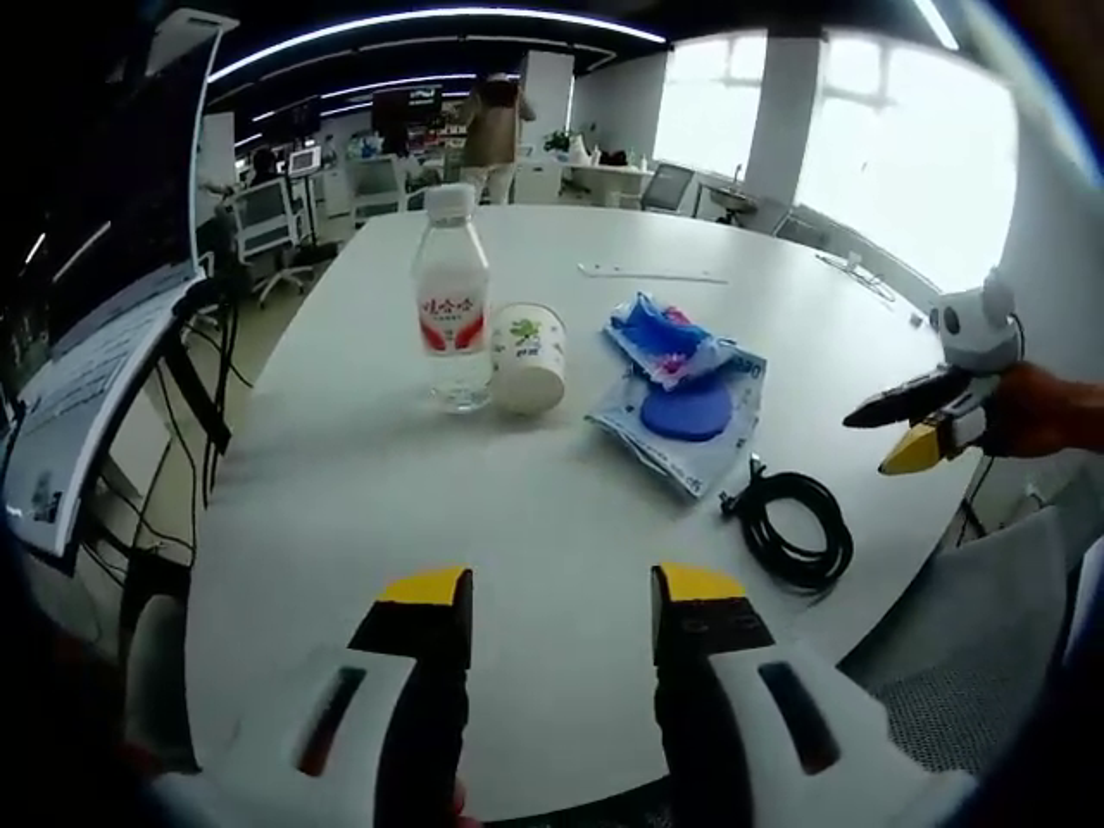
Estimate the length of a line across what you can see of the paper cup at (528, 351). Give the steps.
Physical size ≈ 9.5 cm
Opposite edges: (526, 415), (530, 304)
Apparent size = √((530 − 526)² + (415 − 304)²) = 111 px
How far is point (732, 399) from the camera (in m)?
0.330
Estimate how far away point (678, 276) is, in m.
0.584
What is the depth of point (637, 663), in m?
0.160
